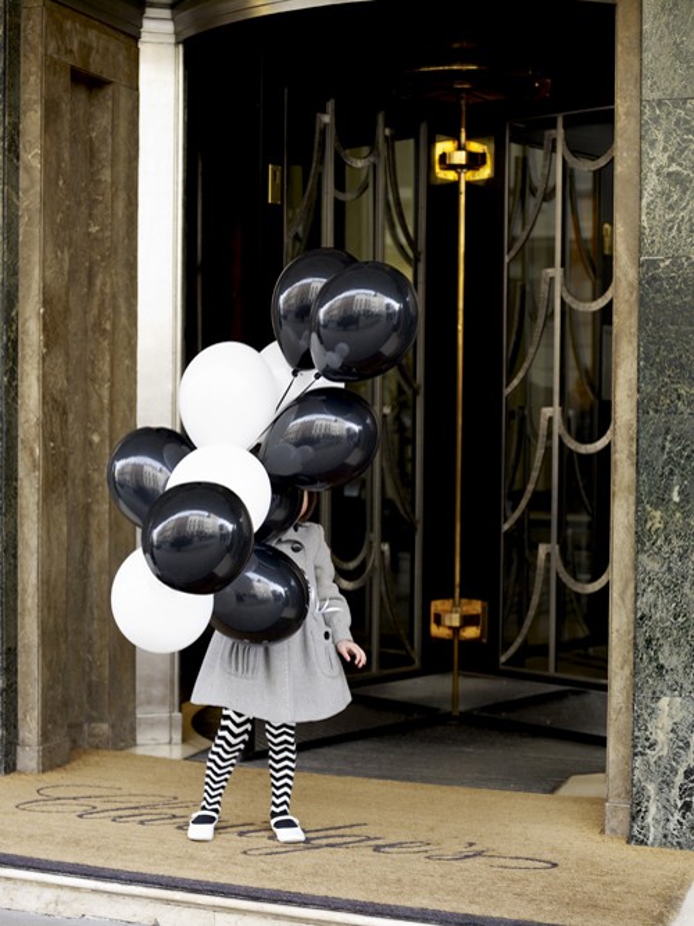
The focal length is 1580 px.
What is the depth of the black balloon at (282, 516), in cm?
420.3
